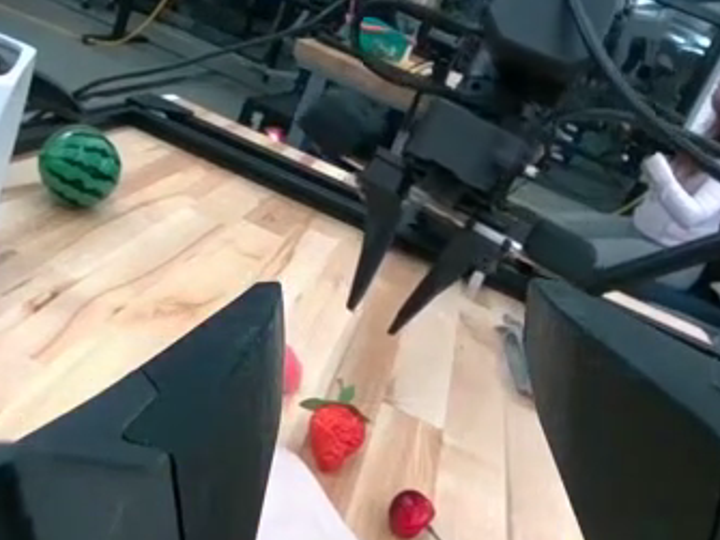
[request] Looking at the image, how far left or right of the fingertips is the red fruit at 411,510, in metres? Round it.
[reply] right 0.03 m
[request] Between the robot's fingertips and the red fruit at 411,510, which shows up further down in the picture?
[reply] the red fruit at 411,510
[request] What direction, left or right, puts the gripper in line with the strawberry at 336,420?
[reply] left
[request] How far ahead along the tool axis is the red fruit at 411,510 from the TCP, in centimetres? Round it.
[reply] 18 cm
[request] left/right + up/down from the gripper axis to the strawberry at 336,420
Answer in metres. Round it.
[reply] left 0.01 m and down 0.20 m
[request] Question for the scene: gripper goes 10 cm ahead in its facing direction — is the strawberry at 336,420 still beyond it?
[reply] yes
